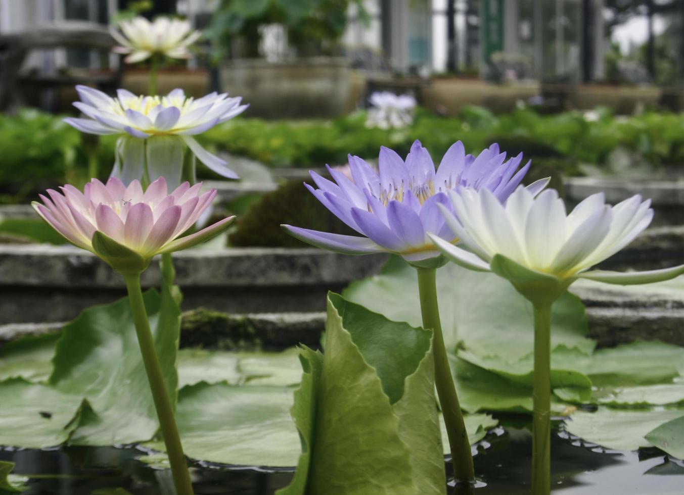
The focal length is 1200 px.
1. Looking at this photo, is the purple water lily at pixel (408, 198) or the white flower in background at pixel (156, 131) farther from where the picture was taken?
The white flower in background.
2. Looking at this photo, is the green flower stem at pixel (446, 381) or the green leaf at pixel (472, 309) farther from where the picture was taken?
The green leaf.
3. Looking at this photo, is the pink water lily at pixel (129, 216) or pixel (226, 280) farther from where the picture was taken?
Pixel (226, 280).
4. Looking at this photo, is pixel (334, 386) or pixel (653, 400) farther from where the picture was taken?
Pixel (653, 400).
